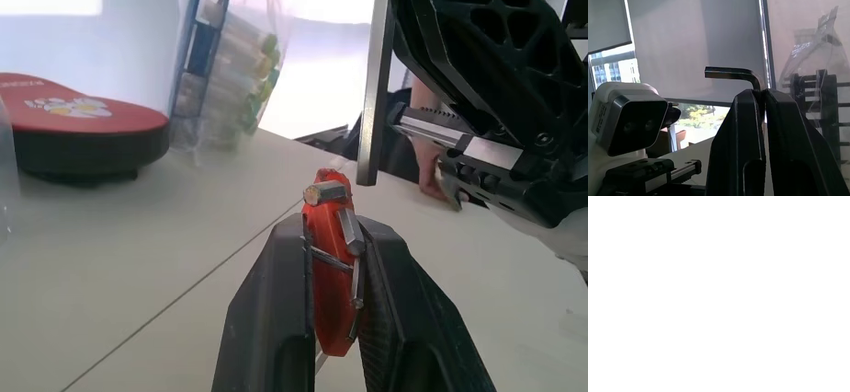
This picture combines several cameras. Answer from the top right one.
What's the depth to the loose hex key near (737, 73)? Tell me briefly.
Around 11.0cm.
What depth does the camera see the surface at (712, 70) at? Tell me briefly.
Roughly 12.0cm.
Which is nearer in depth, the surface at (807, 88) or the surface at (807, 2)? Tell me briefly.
The surface at (807, 88).
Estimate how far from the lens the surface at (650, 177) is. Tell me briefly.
Estimated at 14.6cm.
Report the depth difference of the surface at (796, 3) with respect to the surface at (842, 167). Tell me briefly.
31.7cm, approximately.
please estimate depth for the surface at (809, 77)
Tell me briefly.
The camera is 41.2cm from the surface at (809, 77).
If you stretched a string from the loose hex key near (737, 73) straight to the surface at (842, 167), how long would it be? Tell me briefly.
Looks like 44.4cm.
